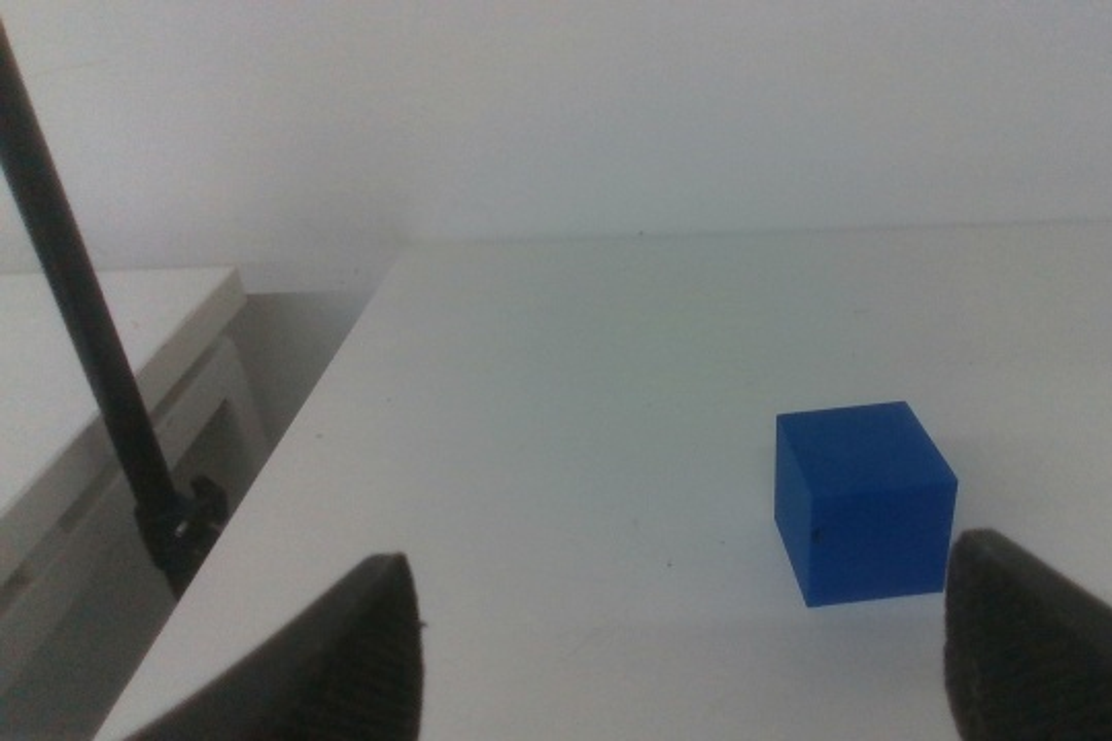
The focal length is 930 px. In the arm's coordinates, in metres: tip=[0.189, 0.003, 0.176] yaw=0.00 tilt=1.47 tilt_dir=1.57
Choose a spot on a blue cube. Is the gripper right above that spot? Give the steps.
Blue cube: at (867, 480)
Spot straight below the gripper: below the image
Gap right in the image ≈ 0.062 m
Gap up in the image ≈ 0.164 m
Image right, in the arm's axes = (cos(yaw), sin(yaw)) = (cos(0.00), sin(0.00)) = (1.000, 0.000)
Image up, in the arm's axes = (-sin(yaw), cos(yaw)) = (0.000, 1.000)
Move = gap right * image right + gap up * image up = 0.062 * (1.000, 0.000) + 0.164 * (0.000, 1.000) = (0.062, 0.164) m
Target = tip + move = (0.189, 0.003) + (0.062, 0.164) = (0.251, 0.167) m
Distance to move = sqrt(0.062^2 + 0.164^2) = 0.175 m
Lined up (within 0.02 m)? 0.175 >= 0.02, so no
